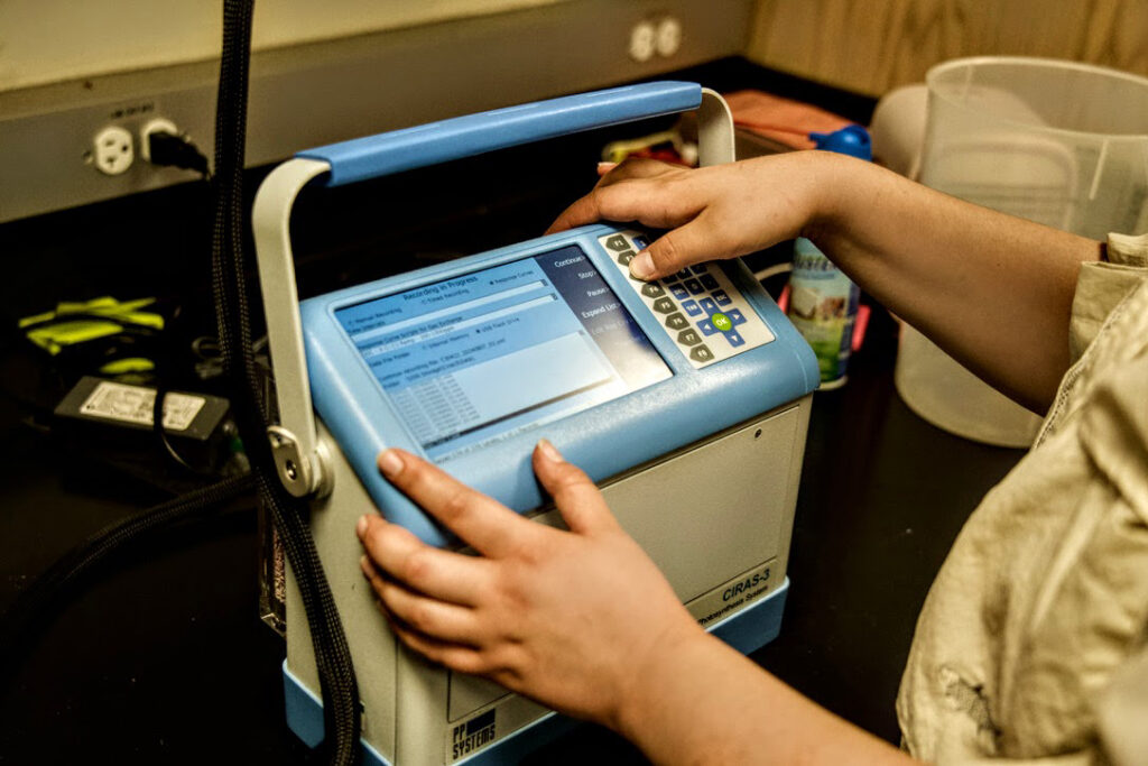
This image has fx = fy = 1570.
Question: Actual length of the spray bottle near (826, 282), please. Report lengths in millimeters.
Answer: I'd guess 187 millimeters.

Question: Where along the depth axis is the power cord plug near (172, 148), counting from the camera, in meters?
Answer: The depth is 1.076 meters.

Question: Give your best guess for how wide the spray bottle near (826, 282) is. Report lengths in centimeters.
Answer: Roughly 4.8 centimeters.

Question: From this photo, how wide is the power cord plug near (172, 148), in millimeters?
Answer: I'd estimate 25 millimeters.

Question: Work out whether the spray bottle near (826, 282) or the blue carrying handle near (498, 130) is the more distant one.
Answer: The spray bottle, by depth.

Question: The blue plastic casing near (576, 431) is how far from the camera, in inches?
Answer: The blue plastic casing near (576, 431) sits about 30.6 inches away.

